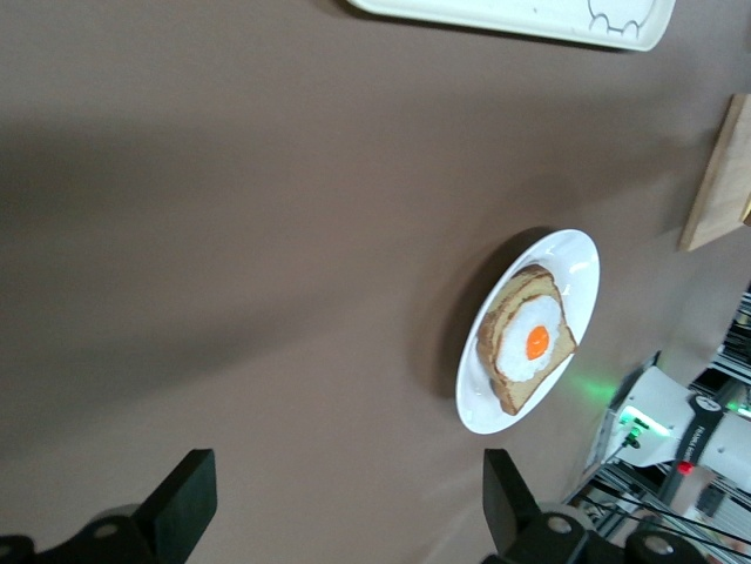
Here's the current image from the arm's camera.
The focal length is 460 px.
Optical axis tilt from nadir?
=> 46 degrees.
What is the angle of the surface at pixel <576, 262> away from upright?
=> 63 degrees.
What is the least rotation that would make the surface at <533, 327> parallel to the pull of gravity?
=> 66 degrees.
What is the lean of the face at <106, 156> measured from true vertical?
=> 90 degrees.
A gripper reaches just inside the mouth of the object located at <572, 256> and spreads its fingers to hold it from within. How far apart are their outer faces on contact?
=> 21 centimeters.
